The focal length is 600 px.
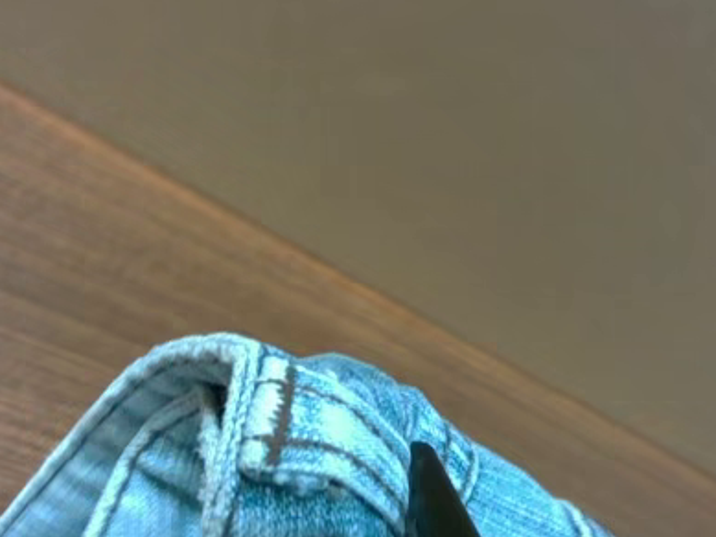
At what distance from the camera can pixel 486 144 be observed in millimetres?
277

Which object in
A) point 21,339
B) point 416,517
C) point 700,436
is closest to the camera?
point 416,517

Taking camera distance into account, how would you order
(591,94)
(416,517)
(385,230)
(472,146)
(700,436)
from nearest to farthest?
(416,517), (591,94), (472,146), (385,230), (700,436)

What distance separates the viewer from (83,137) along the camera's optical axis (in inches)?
11.55

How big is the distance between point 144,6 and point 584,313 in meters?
0.28

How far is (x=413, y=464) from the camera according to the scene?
83 mm

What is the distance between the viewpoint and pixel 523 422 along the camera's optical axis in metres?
0.35

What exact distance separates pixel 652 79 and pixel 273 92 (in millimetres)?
165

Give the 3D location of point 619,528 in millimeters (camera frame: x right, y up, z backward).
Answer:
(151, -150, -337)

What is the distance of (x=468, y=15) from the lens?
0.24 meters

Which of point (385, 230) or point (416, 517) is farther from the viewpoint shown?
point (385, 230)

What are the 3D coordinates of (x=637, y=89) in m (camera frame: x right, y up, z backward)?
(0.121, 0.077, -0.251)

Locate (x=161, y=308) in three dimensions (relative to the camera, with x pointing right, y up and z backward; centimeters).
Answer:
(-8.3, -1.7, -25.7)

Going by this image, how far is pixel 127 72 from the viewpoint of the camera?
0.890 feet

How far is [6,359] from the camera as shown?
20.8 centimetres

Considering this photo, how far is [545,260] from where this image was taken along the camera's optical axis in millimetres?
319

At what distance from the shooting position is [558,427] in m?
0.37

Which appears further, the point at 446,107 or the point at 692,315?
the point at 692,315

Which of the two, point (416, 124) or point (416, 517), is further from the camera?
point (416, 124)

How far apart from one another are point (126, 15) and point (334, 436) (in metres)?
0.24

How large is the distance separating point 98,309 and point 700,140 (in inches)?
10.64

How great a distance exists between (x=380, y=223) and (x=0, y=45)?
0.19m

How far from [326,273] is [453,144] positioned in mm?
103
